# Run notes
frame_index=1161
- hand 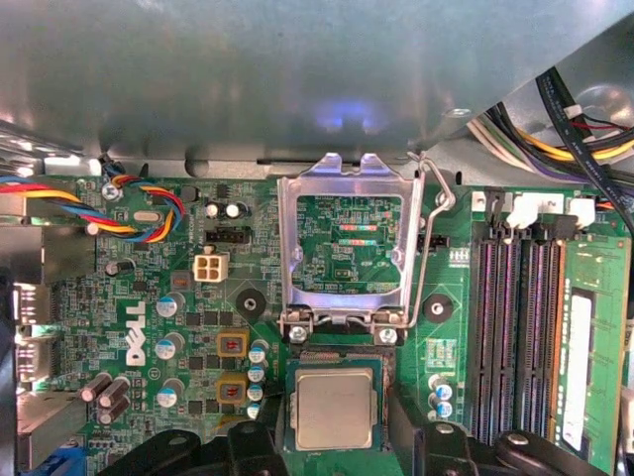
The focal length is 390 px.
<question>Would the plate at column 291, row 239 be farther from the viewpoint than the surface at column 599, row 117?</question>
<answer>No.</answer>
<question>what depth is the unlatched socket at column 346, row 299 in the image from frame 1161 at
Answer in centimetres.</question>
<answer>15.5 cm.</answer>
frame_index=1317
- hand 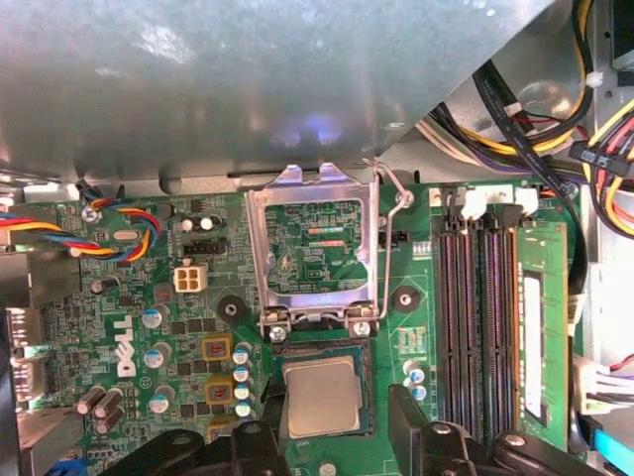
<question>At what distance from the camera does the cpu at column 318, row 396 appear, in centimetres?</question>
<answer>16.6 cm.</answer>
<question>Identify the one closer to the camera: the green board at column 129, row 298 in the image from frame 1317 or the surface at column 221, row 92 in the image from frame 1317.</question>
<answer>The surface at column 221, row 92 in the image from frame 1317.</answer>
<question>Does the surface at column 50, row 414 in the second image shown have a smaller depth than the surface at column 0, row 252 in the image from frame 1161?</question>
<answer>No.</answer>
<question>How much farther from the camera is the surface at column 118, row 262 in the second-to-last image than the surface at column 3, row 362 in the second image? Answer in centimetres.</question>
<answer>3.4 cm.</answer>
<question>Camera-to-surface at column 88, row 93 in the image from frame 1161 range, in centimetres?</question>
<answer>8.1 cm.</answer>
